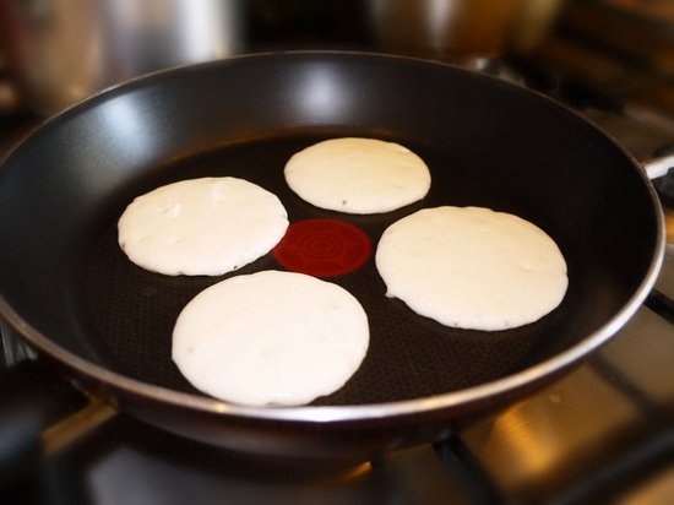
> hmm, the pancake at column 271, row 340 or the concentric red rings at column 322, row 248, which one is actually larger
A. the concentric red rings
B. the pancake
B
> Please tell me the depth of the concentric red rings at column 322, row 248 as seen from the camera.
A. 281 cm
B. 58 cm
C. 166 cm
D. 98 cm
B
